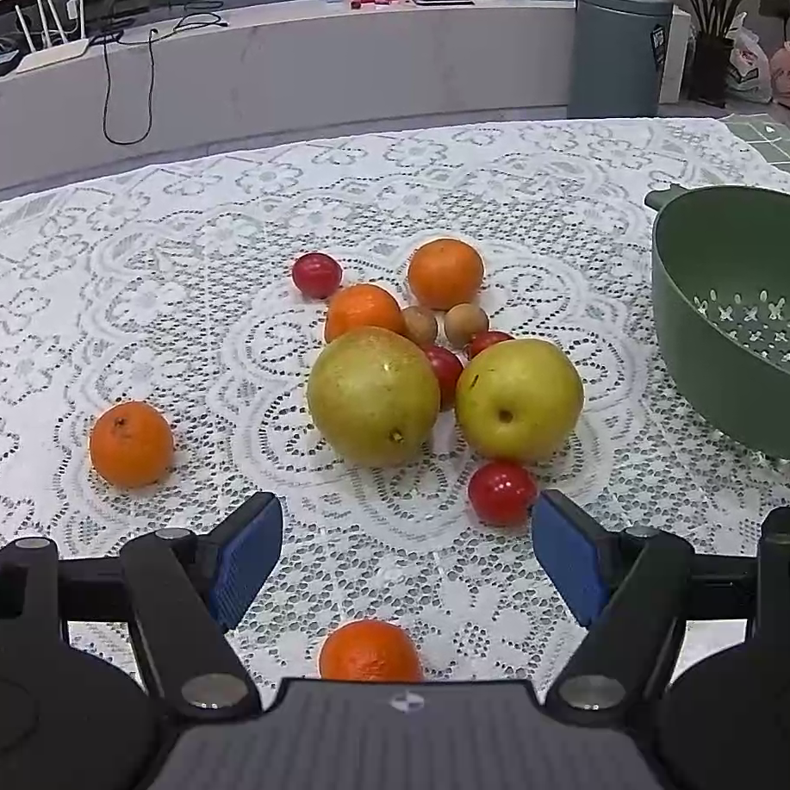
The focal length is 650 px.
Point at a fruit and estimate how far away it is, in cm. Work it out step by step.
Position in the image: (370, 388)
Edge pixels: (347, 460), (397, 334)
Apparent size = √((397 - 347)² + (460 - 334)²) = 136 px
True size ≈ 6.4 cm
Distance = focal length × true size / apparent size = 650 × 6.4 / 136 = 30.6 cm
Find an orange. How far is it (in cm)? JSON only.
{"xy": [366, 649], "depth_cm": 21.3}
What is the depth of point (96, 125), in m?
1.447
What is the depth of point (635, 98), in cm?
150.4
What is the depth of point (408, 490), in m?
0.312
